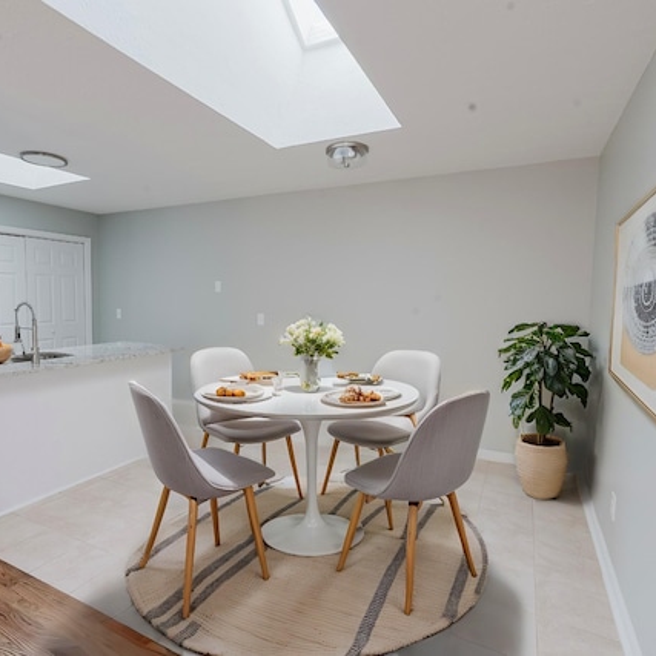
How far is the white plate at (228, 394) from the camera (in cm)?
224.2
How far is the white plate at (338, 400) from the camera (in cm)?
211.1
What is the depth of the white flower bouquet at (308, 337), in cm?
238.1
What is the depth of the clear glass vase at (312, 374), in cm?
242.4
